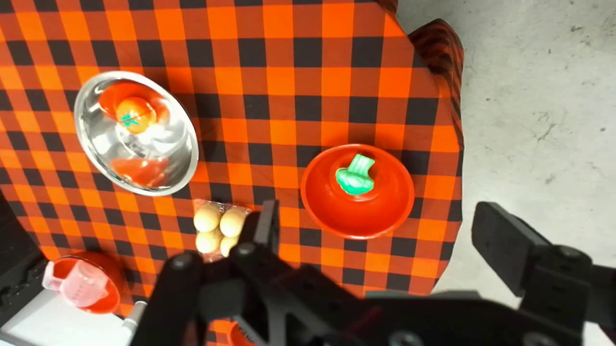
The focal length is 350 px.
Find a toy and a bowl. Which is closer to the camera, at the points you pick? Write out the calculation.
Toy: pixel (356, 181), depth ~ 51.2 cm
Bowl: pixel (351, 218), depth ~ 56.9 cm
Compare the depths: 51.2 < 56.9
Answer: toy
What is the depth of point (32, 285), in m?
1.670
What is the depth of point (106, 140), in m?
0.552
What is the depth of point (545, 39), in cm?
107.6
